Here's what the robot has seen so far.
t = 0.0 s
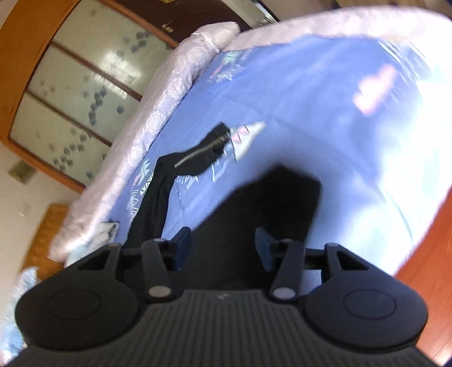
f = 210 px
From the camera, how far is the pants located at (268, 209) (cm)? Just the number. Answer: 27.8
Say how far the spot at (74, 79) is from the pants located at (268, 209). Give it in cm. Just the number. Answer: 262.0
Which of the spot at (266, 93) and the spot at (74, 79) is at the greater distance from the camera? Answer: spot at (74, 79)
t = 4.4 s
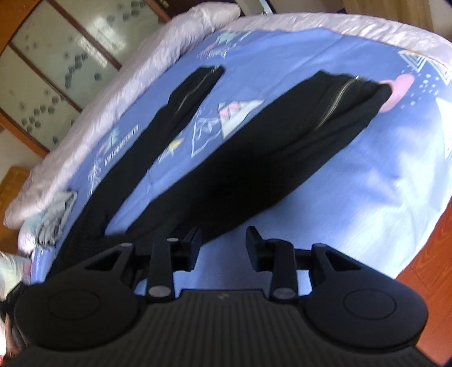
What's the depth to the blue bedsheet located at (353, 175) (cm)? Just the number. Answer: 18.9
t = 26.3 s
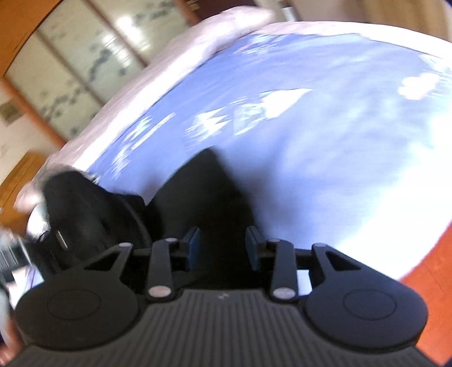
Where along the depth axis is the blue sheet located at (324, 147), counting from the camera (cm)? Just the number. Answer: 26.4
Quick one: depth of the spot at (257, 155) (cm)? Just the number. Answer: 33.4
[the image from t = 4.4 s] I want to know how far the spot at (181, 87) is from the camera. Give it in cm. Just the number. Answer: 55.2
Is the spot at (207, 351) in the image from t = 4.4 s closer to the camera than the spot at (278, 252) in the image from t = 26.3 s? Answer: Yep
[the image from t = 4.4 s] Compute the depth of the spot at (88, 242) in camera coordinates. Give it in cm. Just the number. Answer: 39.3
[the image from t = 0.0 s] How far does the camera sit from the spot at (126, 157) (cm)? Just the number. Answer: 101.9
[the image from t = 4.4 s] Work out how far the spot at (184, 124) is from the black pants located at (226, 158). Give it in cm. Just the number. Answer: 20.4
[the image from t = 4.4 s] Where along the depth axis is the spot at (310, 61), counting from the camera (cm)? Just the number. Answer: 32.6
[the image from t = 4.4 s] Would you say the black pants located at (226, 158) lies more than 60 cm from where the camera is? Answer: Nope
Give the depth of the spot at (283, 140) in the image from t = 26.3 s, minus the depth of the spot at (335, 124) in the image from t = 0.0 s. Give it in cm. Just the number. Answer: 7.0
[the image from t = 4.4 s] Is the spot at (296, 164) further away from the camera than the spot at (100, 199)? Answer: Nope
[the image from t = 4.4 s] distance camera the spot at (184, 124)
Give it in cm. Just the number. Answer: 45.9
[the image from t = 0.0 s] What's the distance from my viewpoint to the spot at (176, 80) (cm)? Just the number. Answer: 91.5
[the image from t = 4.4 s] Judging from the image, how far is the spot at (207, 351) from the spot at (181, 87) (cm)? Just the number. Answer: 60.9
